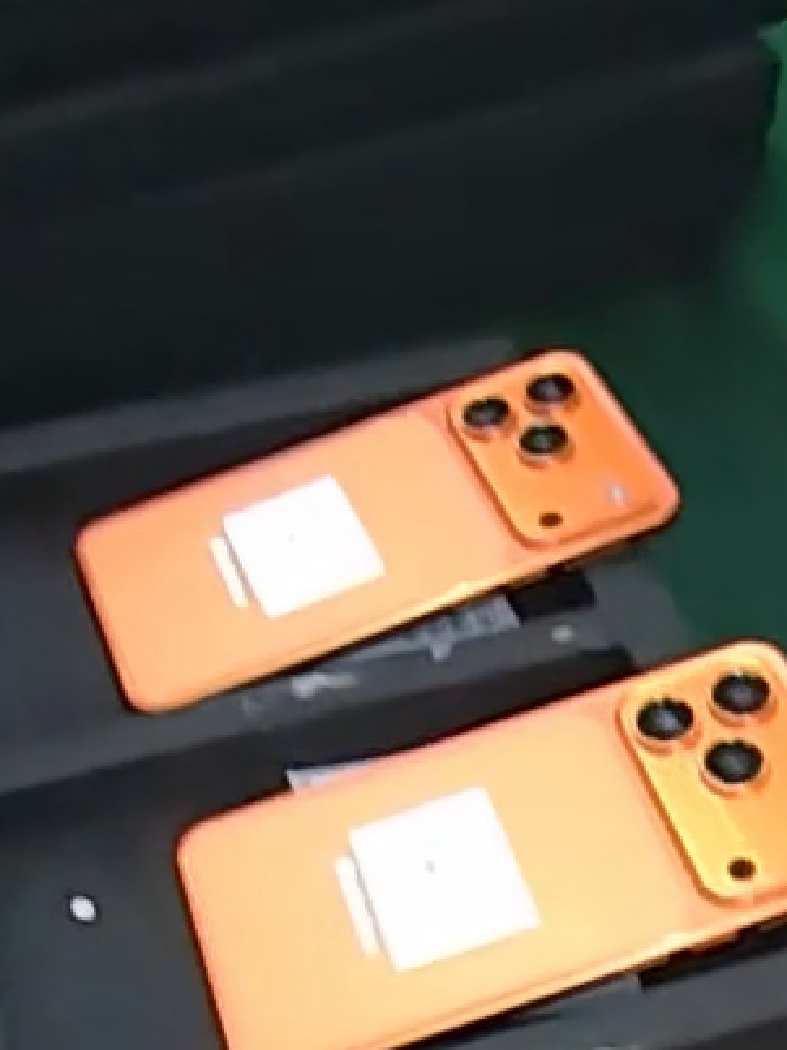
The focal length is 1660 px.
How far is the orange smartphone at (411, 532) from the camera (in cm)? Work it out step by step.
Edge pixels: (100, 631), (640, 429)
True size across the line of sight: about 16.7 cm
Apparent size = sqrt((640 - 100)^2 + (631 - 429)^2) = 577 px
Distance from the camera = focal length * true size / apparent size = 1660 * 16.7 / 577 = 48.0 cm
